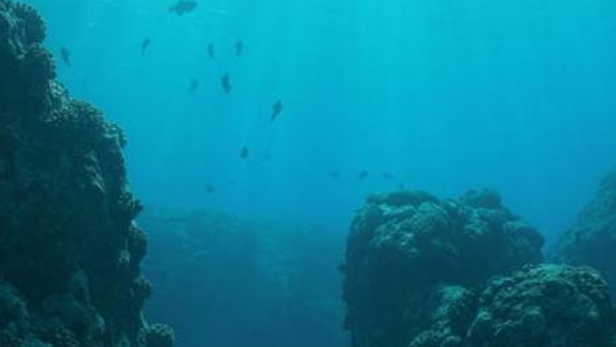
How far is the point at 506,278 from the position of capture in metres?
13.1

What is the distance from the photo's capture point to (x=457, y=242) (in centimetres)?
1939

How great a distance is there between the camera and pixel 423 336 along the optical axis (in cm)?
1509

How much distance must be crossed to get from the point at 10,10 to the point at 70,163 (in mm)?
3292

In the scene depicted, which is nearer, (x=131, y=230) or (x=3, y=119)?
(x=3, y=119)

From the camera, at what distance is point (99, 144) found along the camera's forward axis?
13588 millimetres

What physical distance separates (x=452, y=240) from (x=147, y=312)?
18.2 m

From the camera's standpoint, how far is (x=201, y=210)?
136 ft

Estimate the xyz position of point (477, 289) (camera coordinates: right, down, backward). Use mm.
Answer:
(4477, 3078, -17441)

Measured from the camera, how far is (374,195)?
857 inches

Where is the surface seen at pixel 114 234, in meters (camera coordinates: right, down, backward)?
(-4.04, 1.29, -13.49)

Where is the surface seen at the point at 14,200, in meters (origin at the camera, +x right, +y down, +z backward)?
(-5.01, 0.47, -10.96)

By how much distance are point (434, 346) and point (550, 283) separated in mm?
3435

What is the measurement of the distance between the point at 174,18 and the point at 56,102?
7026 centimetres

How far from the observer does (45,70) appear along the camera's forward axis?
12642 millimetres

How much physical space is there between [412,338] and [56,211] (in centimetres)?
917

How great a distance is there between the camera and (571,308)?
11584 mm

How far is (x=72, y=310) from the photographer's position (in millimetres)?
11181

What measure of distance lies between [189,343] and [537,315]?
21.9 meters
